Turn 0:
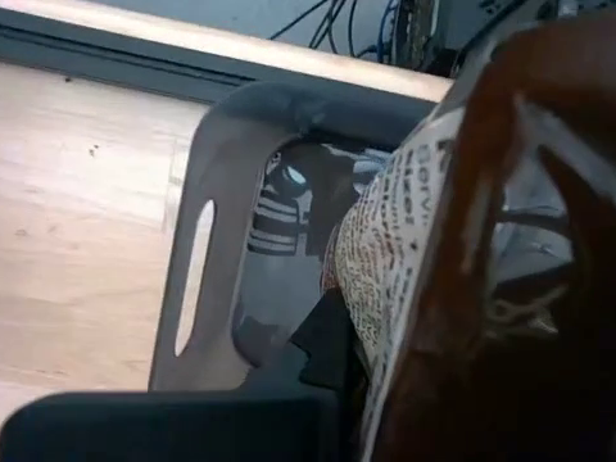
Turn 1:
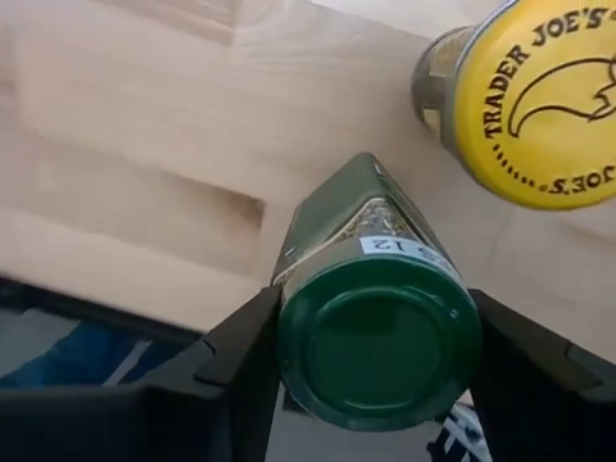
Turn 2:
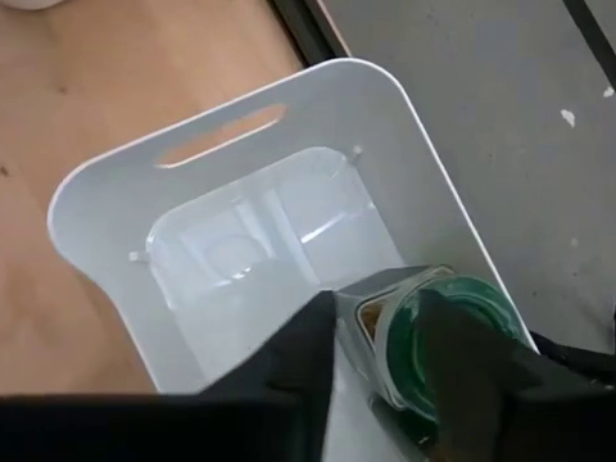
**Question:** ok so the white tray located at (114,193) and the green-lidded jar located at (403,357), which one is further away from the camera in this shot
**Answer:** the white tray

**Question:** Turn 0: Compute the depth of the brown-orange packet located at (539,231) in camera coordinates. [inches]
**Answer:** ~2 inches

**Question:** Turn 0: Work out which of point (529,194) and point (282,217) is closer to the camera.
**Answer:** point (529,194)

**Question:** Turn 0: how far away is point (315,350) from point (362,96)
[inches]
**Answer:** ~5 inches

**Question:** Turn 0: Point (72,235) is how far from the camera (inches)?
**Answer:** ~8 inches

